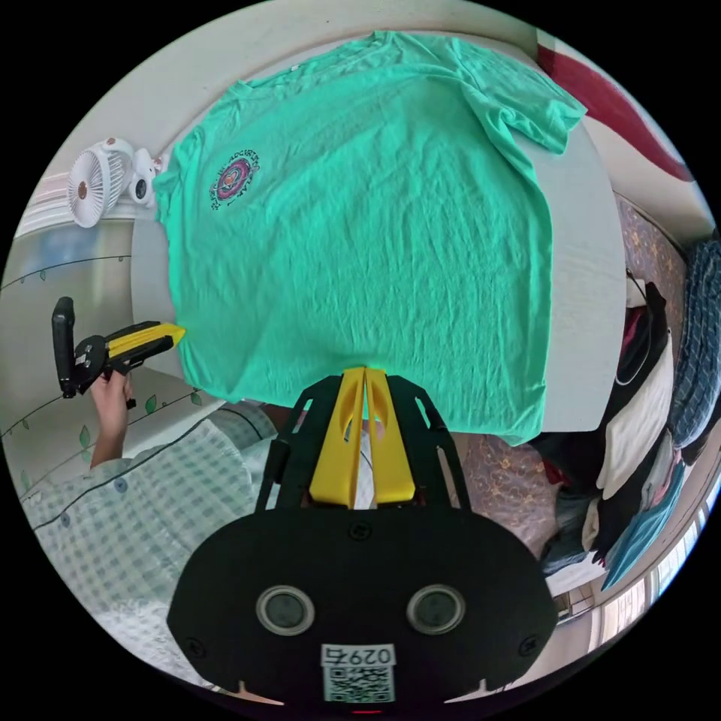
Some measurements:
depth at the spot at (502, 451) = 51.3 cm.
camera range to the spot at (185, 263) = 20.1 cm.
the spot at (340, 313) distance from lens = 16.6 cm.
